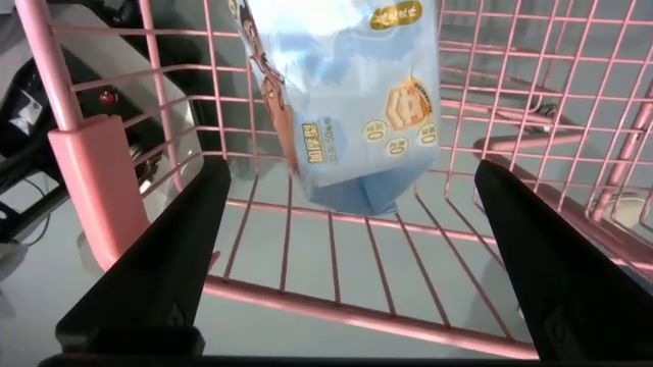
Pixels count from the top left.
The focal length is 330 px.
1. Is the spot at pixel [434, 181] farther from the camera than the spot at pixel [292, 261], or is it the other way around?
The spot at pixel [292, 261].
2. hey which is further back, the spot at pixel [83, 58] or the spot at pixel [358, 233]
The spot at pixel [358, 233].
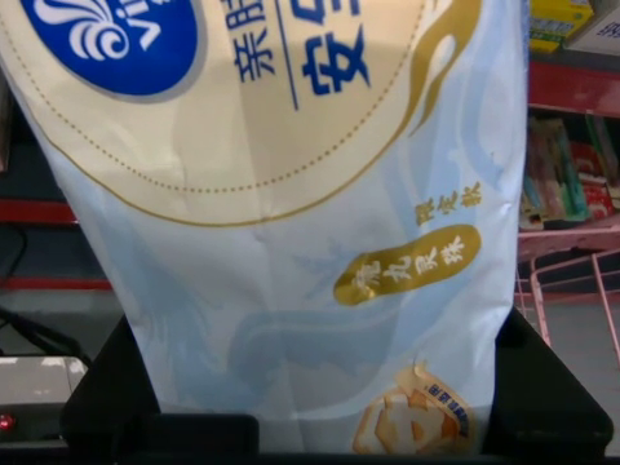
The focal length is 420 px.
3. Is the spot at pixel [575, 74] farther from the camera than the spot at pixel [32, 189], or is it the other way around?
The spot at pixel [32, 189].
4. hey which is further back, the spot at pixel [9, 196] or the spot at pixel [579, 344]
The spot at pixel [579, 344].
